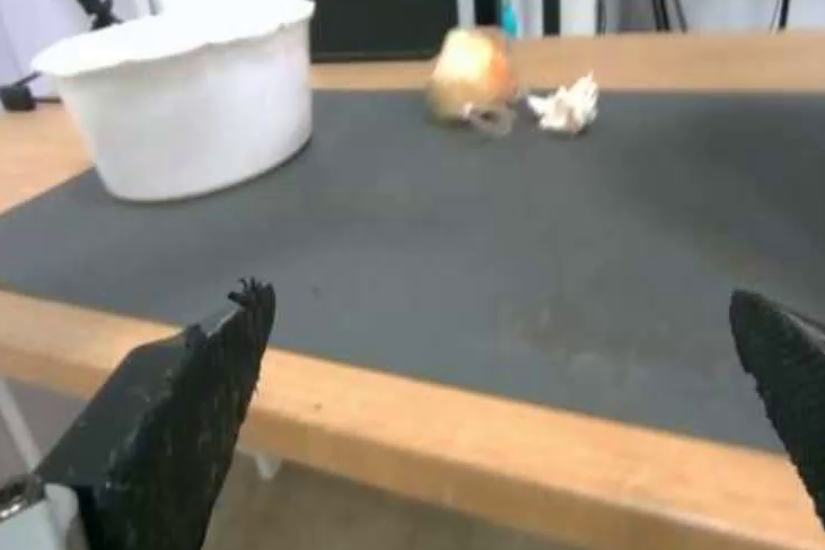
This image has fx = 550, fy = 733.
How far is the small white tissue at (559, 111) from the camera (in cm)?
45.2
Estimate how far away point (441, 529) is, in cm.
111.5
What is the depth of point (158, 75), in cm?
39.9
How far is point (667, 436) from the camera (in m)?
0.220
